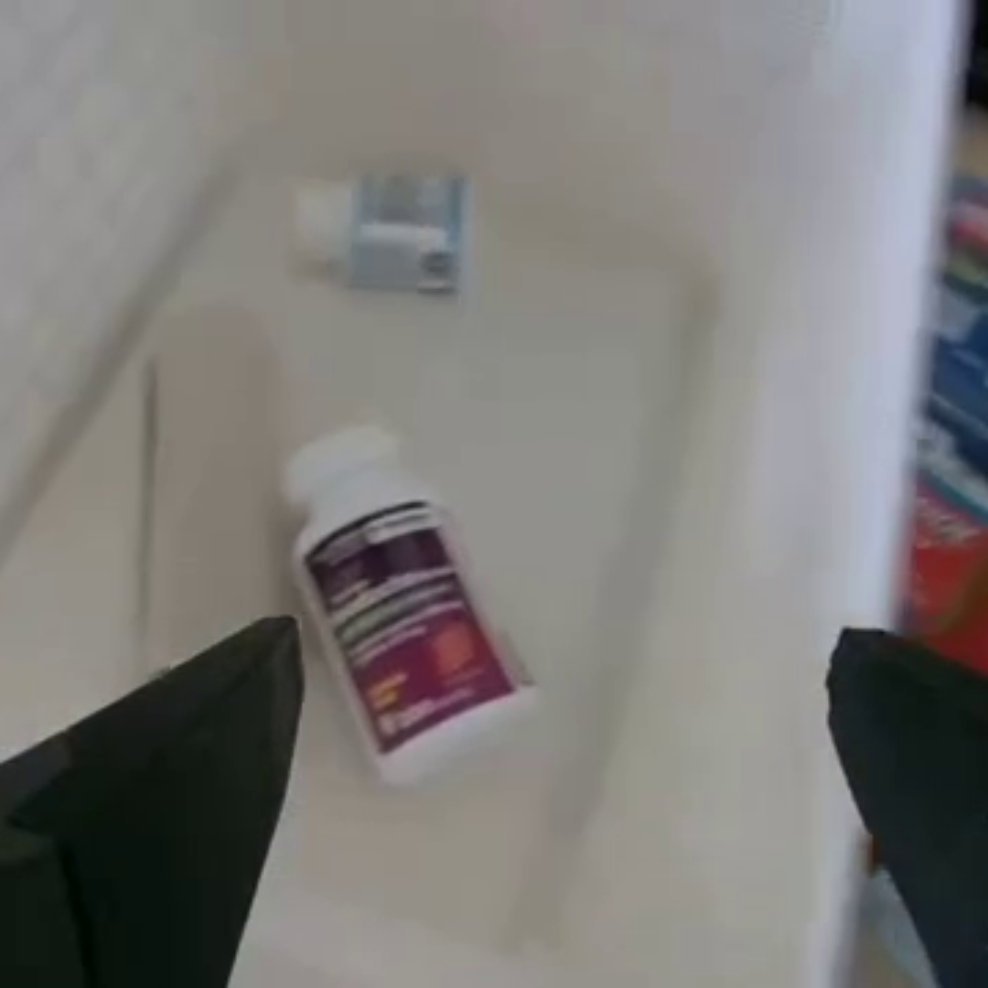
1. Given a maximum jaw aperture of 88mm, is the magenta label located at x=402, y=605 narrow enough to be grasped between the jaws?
Yes
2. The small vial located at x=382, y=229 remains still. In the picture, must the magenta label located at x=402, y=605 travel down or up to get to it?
Up
